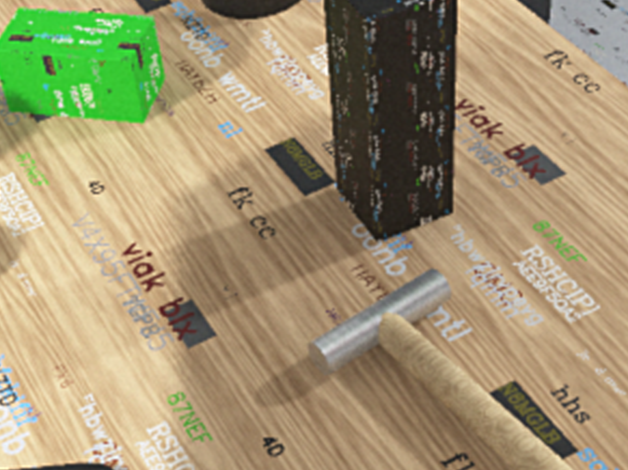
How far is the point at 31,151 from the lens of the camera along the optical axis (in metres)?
1.089

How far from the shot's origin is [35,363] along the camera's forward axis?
916 mm

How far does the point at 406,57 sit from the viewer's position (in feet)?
2.860

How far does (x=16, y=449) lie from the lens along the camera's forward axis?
86.1cm

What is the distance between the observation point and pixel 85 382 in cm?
90.0

